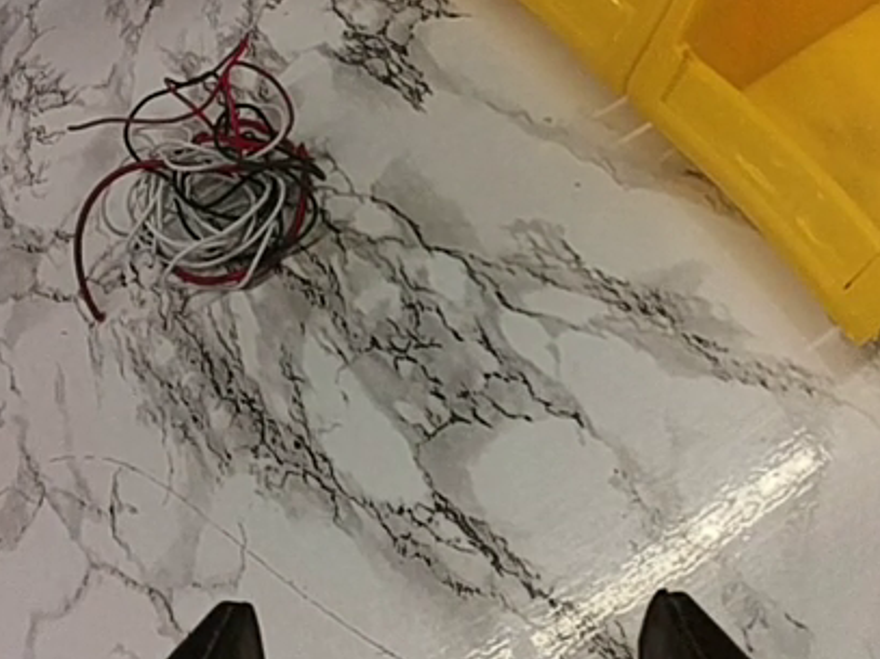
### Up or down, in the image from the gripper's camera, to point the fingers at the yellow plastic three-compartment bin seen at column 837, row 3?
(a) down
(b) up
(b)

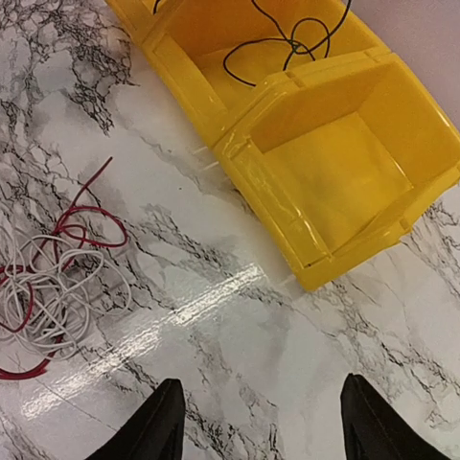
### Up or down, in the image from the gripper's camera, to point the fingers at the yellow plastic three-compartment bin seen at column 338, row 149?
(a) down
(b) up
(b)

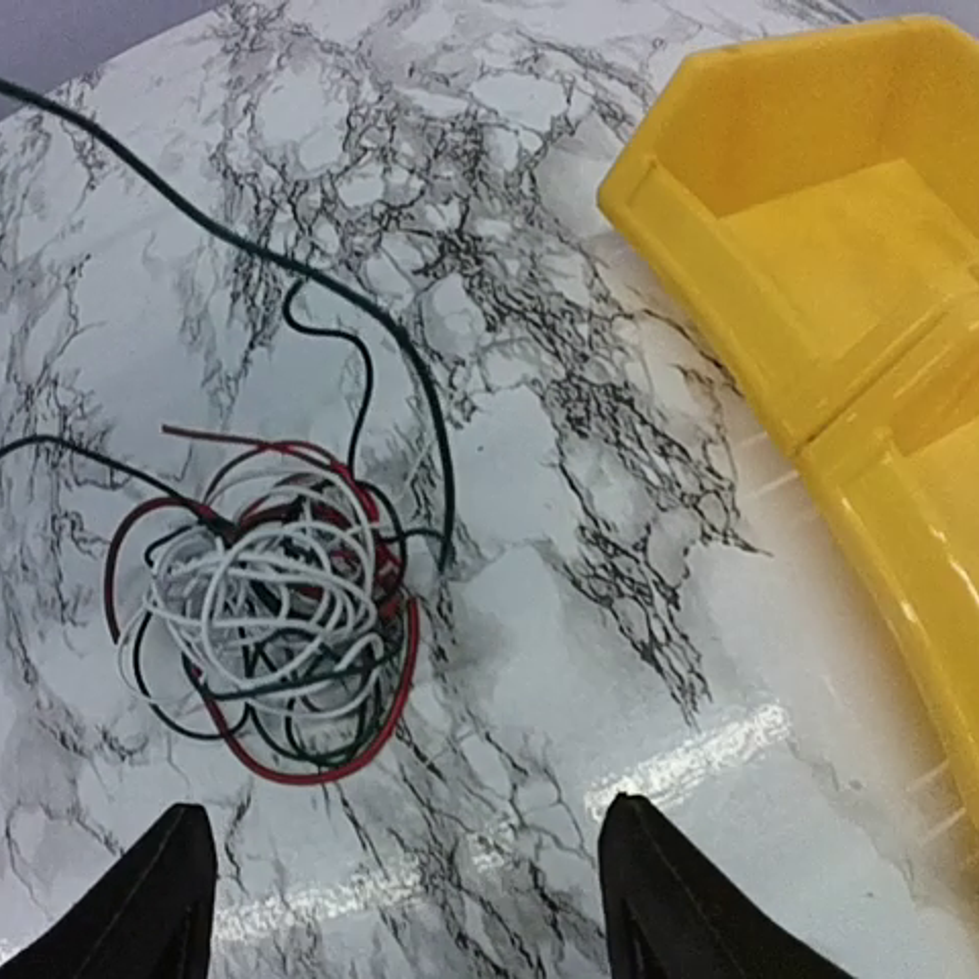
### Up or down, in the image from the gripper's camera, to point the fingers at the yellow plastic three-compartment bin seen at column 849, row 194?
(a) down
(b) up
(b)

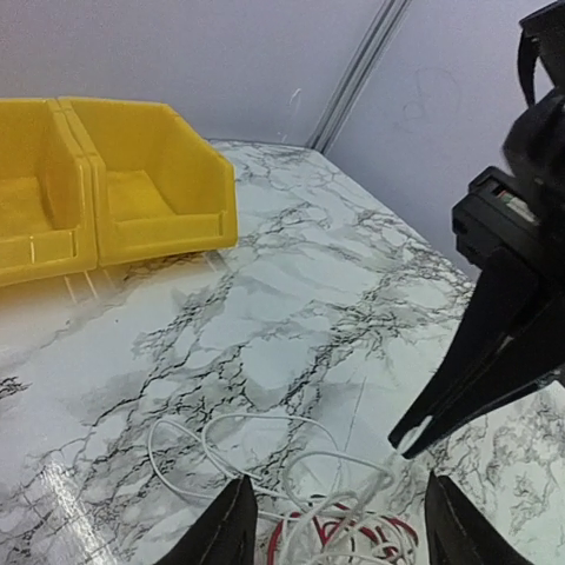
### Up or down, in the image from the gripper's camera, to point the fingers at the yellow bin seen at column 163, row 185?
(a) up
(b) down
(a)

